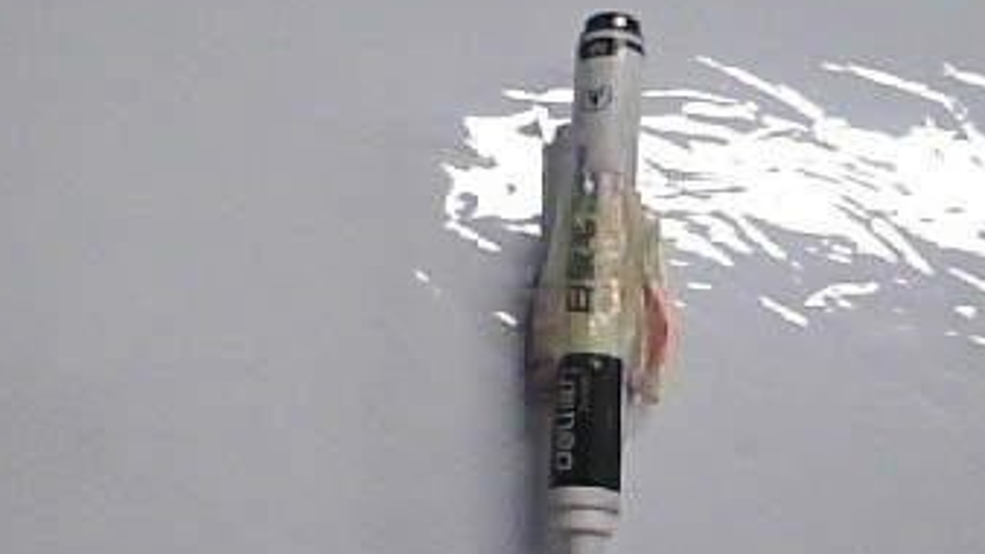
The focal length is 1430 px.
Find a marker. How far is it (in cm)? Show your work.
Pixel: (595, 211)
Endpoints: (558, 326), (636, 326)
Size in the image = 636 - 558 = 78 px
True size ~ 1.6 cm
Distance from the camera = focal length * true size / size in the image = 1430 * 1.6 / 78 = 29.3 cm
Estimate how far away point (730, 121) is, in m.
0.342
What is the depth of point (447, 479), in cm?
30.7
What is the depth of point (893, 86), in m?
0.349
